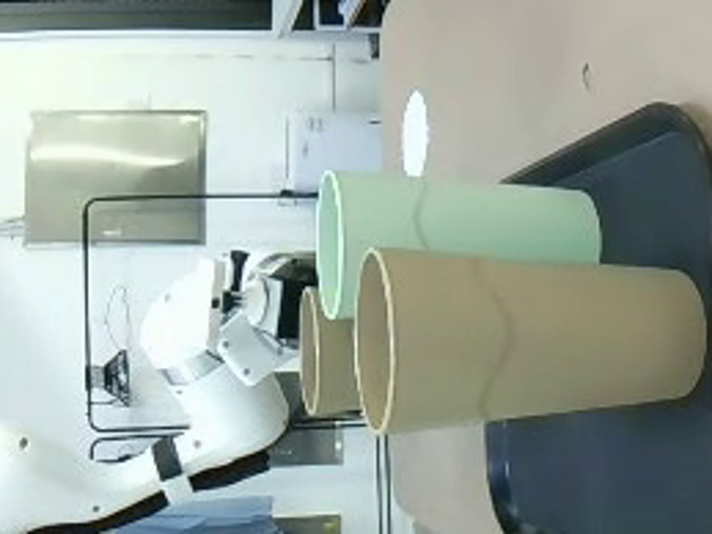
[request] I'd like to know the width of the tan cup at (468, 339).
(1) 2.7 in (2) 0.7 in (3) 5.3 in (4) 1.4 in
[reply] (1) 2.7 in
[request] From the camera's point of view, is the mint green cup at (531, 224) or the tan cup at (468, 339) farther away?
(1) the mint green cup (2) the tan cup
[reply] (1) the mint green cup
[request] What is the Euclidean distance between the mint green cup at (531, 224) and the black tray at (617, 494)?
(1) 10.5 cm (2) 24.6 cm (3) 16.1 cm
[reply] (3) 16.1 cm
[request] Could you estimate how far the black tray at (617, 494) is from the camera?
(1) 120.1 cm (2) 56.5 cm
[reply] (2) 56.5 cm
